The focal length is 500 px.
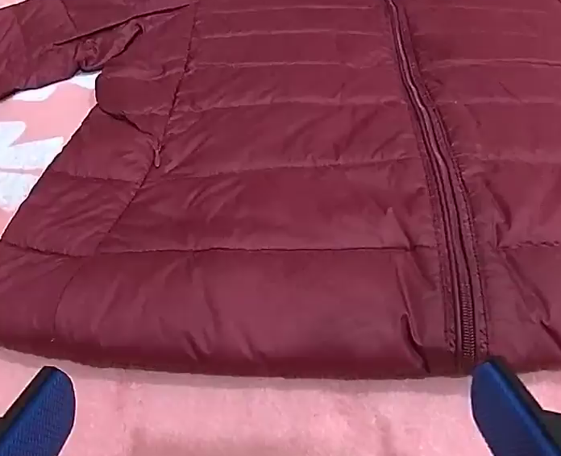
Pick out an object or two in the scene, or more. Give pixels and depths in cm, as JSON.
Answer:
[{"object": "padded jacket", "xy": [351, 182], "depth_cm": 25.9}, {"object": "zip", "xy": [460, 279], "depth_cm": 20.9}]

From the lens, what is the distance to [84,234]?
25.7 cm

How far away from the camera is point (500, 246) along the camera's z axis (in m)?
0.22

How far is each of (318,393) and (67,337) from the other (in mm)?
119

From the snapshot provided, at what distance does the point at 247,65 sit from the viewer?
0.37m

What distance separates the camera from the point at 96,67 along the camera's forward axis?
0.41 metres

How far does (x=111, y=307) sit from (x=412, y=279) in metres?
0.14

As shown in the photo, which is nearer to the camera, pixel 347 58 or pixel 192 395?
pixel 192 395

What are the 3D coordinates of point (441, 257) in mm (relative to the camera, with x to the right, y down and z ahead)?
(73, 13, 218)

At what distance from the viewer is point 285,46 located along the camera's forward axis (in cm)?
38.2

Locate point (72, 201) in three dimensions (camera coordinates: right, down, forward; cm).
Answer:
(-12.4, -1.5, 27.8)

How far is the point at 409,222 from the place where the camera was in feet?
0.76

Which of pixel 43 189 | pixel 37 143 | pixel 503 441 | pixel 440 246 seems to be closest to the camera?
pixel 503 441

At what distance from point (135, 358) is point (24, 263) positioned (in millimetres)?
91

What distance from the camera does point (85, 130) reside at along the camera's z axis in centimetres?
32.9

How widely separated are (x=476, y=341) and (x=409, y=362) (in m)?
0.03

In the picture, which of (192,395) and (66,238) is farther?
(66,238)

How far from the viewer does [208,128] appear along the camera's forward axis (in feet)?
1.02
